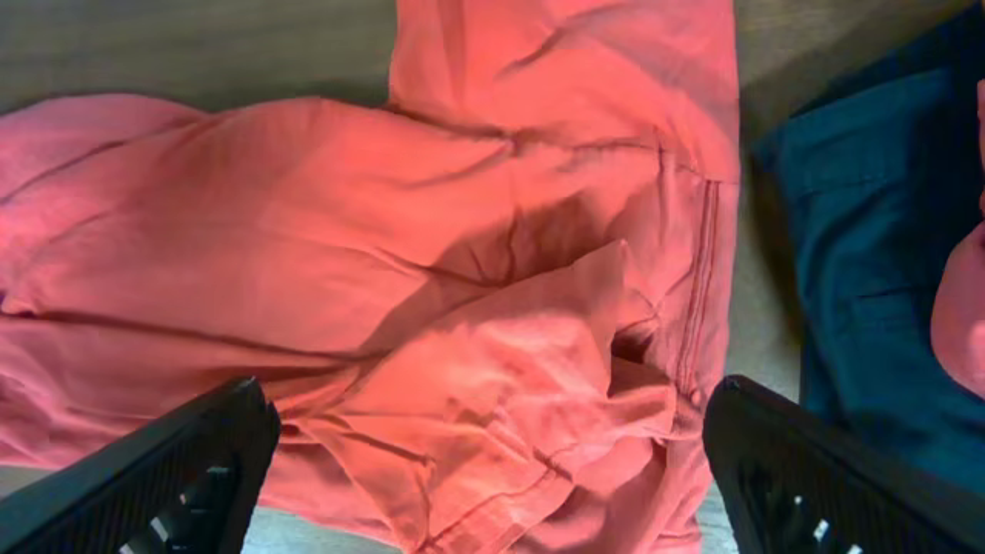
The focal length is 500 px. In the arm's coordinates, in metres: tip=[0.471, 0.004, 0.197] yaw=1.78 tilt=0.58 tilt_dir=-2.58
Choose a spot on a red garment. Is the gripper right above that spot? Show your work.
Red garment: at (442, 259)
Going straight down, the gripper lands at: (559, 383)
Offset right in the image ≈ -0.074 m
Offset up in the image ≈ 0.069 m
Image right, in the arm's axes = (cos(yaw), sin(yaw)) = (cos(1.78), sin(1.78)) = (-0.208, 0.978)
Image up, in the arm's axes = (-sin(yaw), cos(yaw)) = (-0.978, -0.208)
Move = offset right * image right + offset up * image up = -0.074 * (-0.208, 0.978) + 0.069 * (-0.978, -0.208) = (-0.052, -0.087) m
New position = tip + move = (0.471, 0.004) + (-0.052, -0.087) = (0.419, -0.083) m
Length of the move = sqrt((-0.052)^2 + (-0.087)^2) = 0.101 m
Lined up (within 0.02 m)? 0.101 >= 0.02, so no
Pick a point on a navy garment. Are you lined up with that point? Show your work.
Navy garment: at (873, 160)
Going straight down, the gripper lands at: (559, 383)
Offset right in the image ≈ 0.140 m
Offset up in the image ≈ 0.101 m
Image right, in the arm's axes = (cos(yaw), sin(yaw)) = (cos(1.78), sin(1.78)) = (-0.208, 0.978)
Image up, in the arm's axes = (-sin(yaw), cos(yaw)) = (-0.978, -0.208)
Move = offset right * image right + offset up * image up = 0.140 * (-0.208, 0.978) + 0.101 * (-0.978, -0.208) = (-0.128, 0.116) m
New position = tip + move = (0.471, 0.004) + (-0.128, 0.116) = (0.343, 0.120) m
Length of the move = sqrt((-0.128)^2 + 0.116^2) = 0.173 m
Lined up (within 0.02 m)? 0.173 >= 0.02, so no
